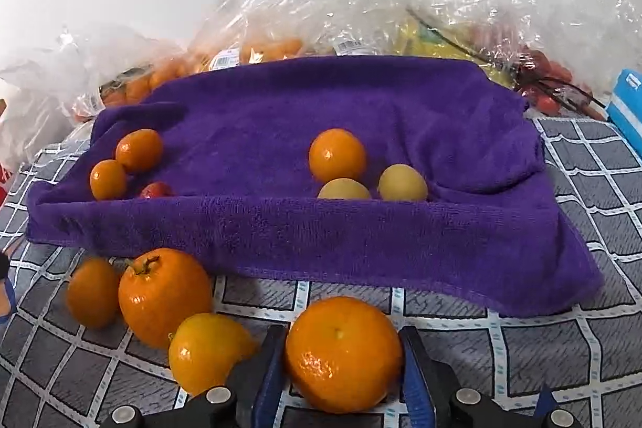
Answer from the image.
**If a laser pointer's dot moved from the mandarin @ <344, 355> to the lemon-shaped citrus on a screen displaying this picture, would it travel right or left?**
left

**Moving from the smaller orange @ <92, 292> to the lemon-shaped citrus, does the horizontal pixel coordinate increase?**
yes

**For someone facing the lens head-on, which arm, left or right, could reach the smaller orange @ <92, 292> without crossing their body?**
right

